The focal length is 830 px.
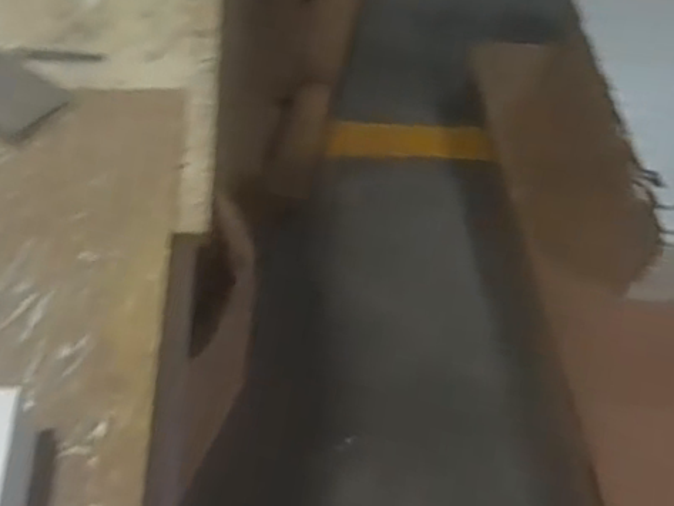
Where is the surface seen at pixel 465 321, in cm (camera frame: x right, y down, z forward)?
(24.1, 12.7, 166.4)

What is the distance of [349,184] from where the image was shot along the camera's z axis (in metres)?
1.809

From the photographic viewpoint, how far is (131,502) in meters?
0.543

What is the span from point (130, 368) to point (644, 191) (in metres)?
1.218

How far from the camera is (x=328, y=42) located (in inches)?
86.33

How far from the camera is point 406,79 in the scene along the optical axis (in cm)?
219.8

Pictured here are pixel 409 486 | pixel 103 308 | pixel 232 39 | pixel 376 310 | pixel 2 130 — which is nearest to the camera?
pixel 103 308

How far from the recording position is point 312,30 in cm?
219.3

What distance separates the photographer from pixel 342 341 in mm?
1637

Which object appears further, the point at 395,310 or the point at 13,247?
the point at 395,310

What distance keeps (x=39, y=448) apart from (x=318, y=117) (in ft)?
4.627

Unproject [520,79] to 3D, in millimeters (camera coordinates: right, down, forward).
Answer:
(459, -442, 2124)

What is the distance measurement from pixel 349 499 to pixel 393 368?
0.263m

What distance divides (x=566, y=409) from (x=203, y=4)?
3.379 feet

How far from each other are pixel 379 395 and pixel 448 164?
0.534m

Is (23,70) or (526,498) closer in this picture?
(23,70)

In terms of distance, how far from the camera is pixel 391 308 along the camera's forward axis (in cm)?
169.1

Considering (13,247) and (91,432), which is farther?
(13,247)

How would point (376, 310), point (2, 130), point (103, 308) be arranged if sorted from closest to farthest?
point (103, 308), point (2, 130), point (376, 310)

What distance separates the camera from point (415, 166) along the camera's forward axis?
6.001 feet

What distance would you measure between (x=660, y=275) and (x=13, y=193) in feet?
3.975

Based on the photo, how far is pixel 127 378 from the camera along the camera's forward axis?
1.937ft

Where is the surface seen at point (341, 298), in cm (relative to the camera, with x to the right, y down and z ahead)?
(0.5, 8.8, 168.7)
